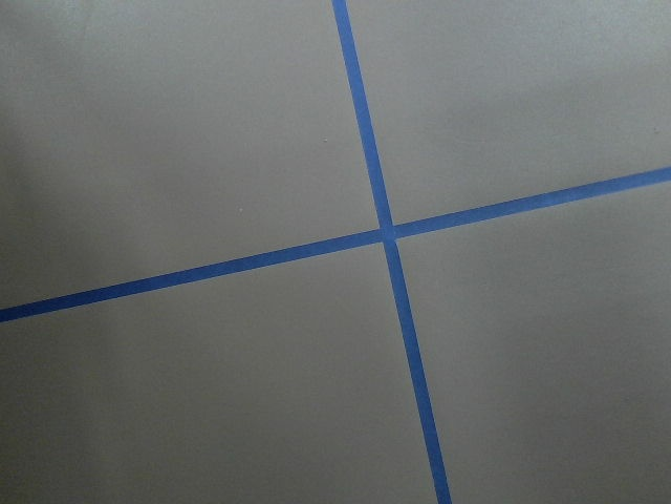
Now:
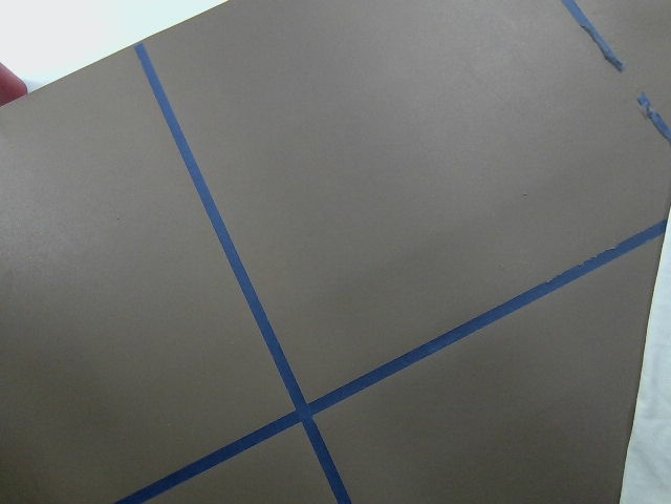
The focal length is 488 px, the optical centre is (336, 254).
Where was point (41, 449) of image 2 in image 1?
[104, 202]
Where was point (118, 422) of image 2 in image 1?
[189, 194]
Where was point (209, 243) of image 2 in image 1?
[322, 19]
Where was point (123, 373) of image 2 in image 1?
[201, 144]
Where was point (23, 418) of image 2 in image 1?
[88, 166]
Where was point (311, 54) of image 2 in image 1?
out of view
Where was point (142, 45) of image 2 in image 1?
out of view
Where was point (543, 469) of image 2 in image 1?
[626, 354]
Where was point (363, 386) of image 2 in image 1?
[459, 223]
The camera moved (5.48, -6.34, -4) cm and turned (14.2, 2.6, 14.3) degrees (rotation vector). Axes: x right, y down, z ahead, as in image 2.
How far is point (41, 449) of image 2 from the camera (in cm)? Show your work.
In image 1: (104, 202)
Lens distortion: small
With the camera's turn undone = (104, 202) rotated by (-14.2, -2.6, -14.3) degrees = (81, 387)
Shift in y = 387 - 449 = -62 px
Pixels from centre = 387 - 254 = 133 px
Depth = (focal length * move down - pixels from centre * move ahead) / shift = (488 * (-6.34) - 133 * (-4)) / (-62) = (-3093.92 - (-532)) / (-62) = -2561.92 / (-62) = 41.3 cm
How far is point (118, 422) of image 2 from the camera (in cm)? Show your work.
In image 1: (189, 194)
Lens distortion: small
With the camera's turn undone = (189, 194) rotated by (-14.2, -2.6, -14.3) degrees = (168, 356)
Shift in y = 356 - 422 = -66 px
Pixels from centre = 356 - 254 = 102 px
Depth = (focal length * move down - pixels from centre * move ahead) / shift = (488 * (-6.34) - 102 * (-4)) / (-66) = (-3093.92 - (-408)) / (-66) = -2685.92 / (-66) = 40.7 cm
